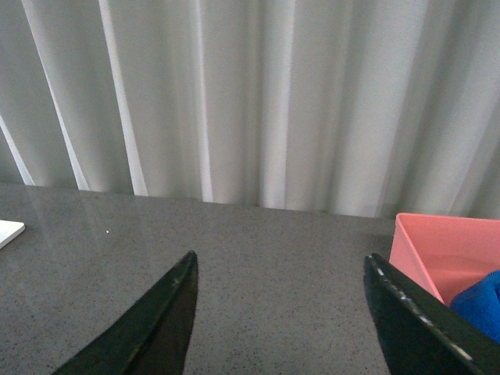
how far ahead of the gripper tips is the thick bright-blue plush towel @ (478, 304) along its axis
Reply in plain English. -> That'd be 17.1 cm.
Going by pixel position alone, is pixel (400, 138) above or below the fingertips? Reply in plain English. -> In the photo, pixel (400, 138) is above the fingertips.
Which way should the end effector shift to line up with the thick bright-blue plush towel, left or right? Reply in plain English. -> Right!
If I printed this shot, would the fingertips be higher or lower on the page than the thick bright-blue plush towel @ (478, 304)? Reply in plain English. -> The fingertips are higher in the shot.
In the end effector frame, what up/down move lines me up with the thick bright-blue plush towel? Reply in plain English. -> You need 22.5 cm down.
